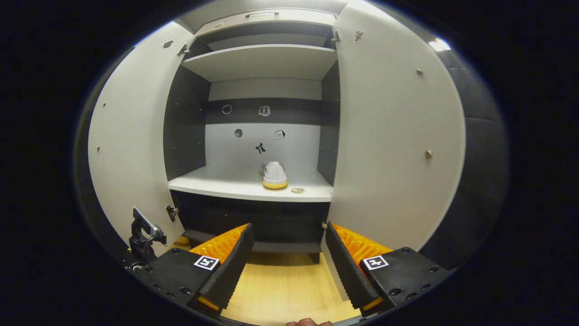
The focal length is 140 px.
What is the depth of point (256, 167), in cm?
58.3
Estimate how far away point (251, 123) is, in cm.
54.7
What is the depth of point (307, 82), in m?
0.515
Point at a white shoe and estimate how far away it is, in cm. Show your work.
Location: (272, 171)
Opposite edges: (263, 178), (284, 172)
Span in pixels = √((284 - 263)² + (178 - 172)²) = 22 px
Physical span ≈ 5.6 cm
Distance from the camera = focal length · physical span / span in pixels = 140 · 5.6 / 22 = 35.6 cm
